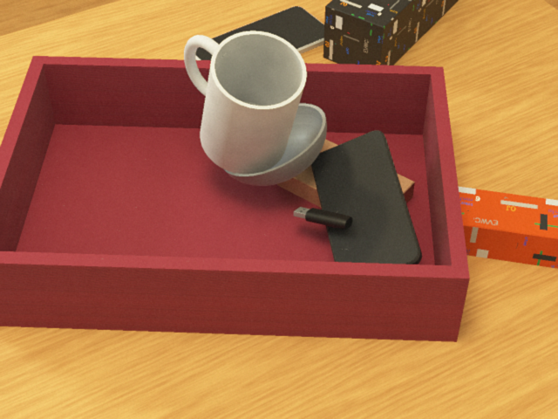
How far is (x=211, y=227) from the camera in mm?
883

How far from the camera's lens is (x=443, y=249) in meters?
0.803

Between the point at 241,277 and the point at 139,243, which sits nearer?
the point at 241,277

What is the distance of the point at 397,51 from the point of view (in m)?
1.049

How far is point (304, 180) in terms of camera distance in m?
0.897

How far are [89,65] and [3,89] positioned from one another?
0.142 metres

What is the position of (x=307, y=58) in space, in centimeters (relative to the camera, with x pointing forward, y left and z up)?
(106.6, -3.0, 15.9)

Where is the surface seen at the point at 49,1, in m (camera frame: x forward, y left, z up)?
(2.854, 0.647, 0.586)

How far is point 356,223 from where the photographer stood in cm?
84.7

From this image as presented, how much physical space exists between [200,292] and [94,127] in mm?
280

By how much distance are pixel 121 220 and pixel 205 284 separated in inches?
6.25

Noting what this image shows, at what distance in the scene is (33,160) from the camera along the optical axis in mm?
909

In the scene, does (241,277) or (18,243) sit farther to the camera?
(18,243)

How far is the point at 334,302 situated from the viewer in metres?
0.771

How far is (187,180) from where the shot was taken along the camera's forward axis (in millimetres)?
926

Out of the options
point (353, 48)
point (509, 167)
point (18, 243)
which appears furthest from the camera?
point (353, 48)

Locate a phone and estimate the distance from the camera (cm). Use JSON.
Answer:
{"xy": [369, 202], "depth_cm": 85.3}
